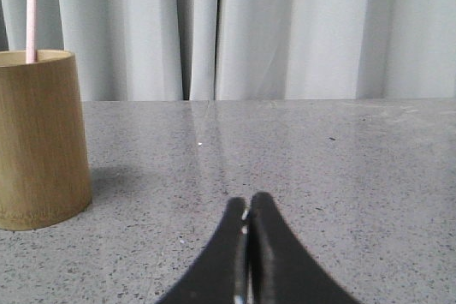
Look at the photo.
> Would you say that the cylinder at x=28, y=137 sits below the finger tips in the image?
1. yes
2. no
2
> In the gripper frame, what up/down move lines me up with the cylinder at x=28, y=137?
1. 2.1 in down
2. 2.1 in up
1
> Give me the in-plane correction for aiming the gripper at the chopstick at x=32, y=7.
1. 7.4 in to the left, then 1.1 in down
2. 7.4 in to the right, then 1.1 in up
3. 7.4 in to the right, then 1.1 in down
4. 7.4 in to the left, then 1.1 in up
4
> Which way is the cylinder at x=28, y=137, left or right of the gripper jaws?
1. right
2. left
2
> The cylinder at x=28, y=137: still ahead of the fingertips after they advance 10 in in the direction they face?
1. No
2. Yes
1
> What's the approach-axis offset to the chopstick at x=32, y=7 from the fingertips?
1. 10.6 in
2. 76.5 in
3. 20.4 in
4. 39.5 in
1
